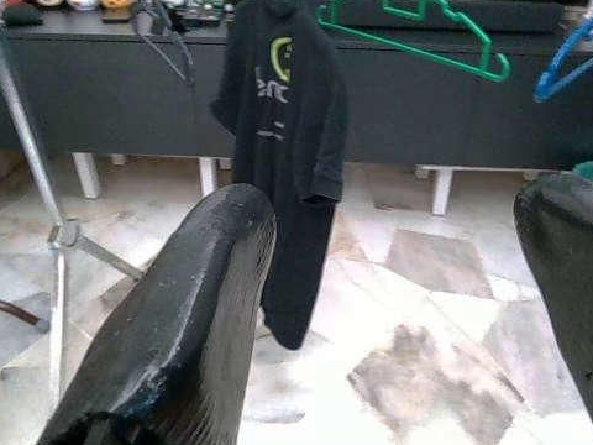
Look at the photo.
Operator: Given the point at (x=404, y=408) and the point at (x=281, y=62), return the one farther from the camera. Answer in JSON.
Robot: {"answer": "point at (x=404, y=408)"}
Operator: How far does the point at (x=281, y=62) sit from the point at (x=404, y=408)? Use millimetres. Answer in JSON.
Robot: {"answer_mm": 705}
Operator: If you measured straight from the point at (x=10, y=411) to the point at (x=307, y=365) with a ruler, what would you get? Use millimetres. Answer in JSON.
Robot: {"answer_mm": 593}
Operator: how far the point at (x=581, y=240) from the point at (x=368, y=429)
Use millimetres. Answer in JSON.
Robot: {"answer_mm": 971}
